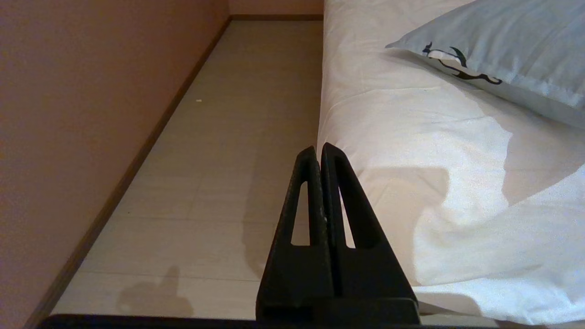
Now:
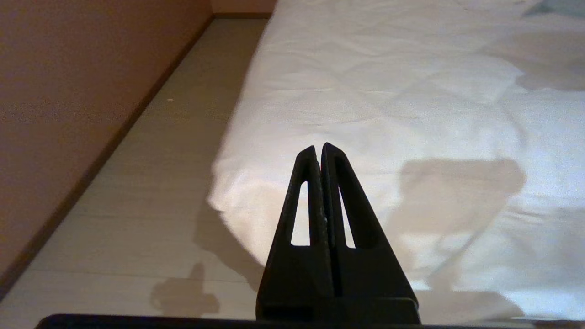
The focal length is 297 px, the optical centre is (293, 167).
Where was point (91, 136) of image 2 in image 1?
[130, 138]
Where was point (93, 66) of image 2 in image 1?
[132, 67]
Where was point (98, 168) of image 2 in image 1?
[136, 170]
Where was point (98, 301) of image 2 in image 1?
[154, 304]
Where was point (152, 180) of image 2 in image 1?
[193, 182]
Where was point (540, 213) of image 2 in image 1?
out of view
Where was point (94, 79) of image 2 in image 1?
[133, 80]
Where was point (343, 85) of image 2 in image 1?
[446, 84]
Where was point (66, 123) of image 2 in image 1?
[110, 124]
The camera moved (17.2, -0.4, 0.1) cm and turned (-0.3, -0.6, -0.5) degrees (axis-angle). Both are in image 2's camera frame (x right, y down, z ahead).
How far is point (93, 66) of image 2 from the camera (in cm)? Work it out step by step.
In image 1: (132, 67)
Lens distortion: small
With the camera's turn undone = (132, 67) rotated by (0.3, 0.6, 0.5) degrees = (137, 64)
Parallax in x = 137 - 93 = 44 px
Pixels from centre = 137 - 293 = -156 px
Depth = (focal length · move right - pixels from centre · move ahead) / parallax = (297 · 17.2 - (-156) · 0.1) / 44 = (5108.4 - (-15.6)) / 44 = 5124 / 44 = 116.5 cm
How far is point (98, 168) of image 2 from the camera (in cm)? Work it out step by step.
In image 1: (136, 170)
Lens distortion: small
With the camera's turn undone = (136, 170) rotated by (0.3, 0.6, 0.5) degrees = (140, 167)
Parallax in x = 140 - 98 = 42 px
Pixels from centre = 140 - 293 = -153 px
Depth = (focal length · move right - pixels from centre · move ahead) / parallax = (297 · 17.2 - (-153) · 0.1) / 42 = (5108.4 - (-15.3)) / 42 = 5123.7 / 42 = 122.0 cm
